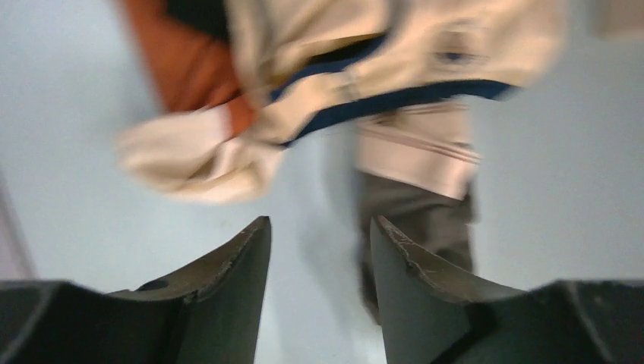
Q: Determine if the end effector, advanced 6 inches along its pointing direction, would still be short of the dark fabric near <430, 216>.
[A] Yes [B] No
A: B
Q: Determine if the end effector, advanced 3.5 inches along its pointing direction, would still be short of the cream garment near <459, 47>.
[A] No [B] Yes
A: B
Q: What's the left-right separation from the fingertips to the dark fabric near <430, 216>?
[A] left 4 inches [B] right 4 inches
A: B
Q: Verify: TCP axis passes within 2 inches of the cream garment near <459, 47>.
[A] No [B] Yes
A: A
